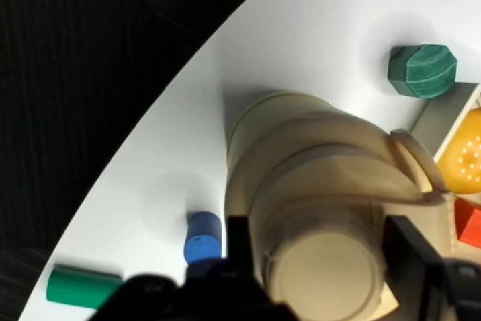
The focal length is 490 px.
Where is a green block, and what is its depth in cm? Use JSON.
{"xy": [423, 71], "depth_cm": 36.2}
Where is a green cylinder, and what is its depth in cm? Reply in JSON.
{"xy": [82, 286], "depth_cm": 42.2}
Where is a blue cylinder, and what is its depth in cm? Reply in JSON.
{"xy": [203, 236], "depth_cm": 37.4}
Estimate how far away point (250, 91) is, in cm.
40.5
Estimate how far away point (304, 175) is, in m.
0.184
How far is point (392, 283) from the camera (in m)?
0.156
